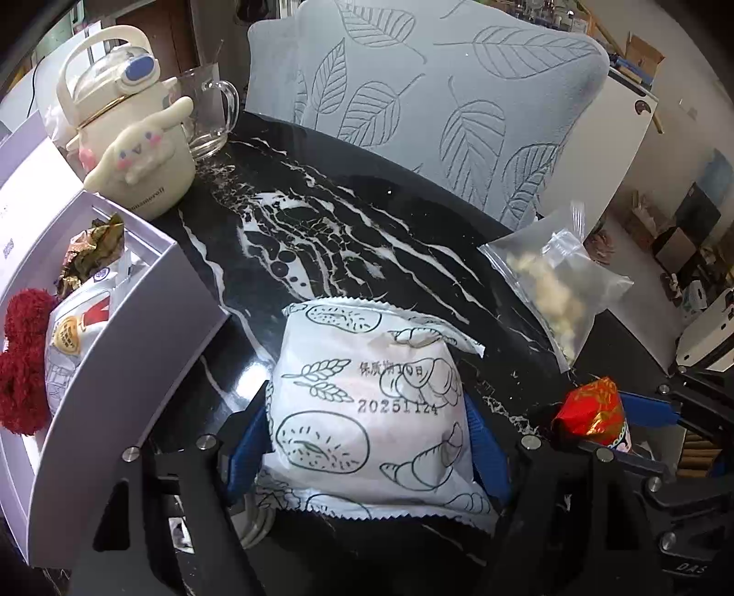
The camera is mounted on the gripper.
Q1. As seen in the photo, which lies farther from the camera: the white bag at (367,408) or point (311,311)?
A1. point (311,311)

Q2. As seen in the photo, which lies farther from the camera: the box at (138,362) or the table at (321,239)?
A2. table

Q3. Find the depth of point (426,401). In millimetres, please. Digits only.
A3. 82

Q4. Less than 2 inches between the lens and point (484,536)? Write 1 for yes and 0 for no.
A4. 0

